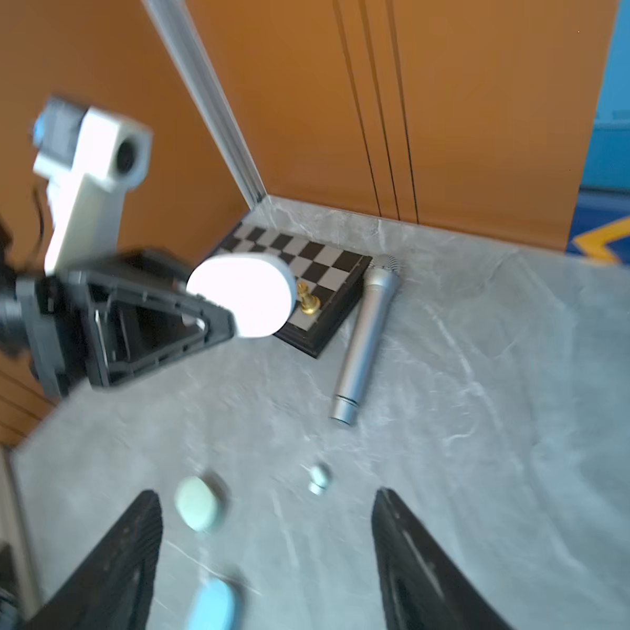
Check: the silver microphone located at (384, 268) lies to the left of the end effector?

No.

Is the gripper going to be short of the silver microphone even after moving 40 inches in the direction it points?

No.

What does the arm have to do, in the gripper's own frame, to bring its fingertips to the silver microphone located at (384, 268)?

Right 6.7 inches; down 3.6 inches; forward 15.5 inches.

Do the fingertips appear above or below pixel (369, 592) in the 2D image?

Above.

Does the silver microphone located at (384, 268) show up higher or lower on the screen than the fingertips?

Higher.

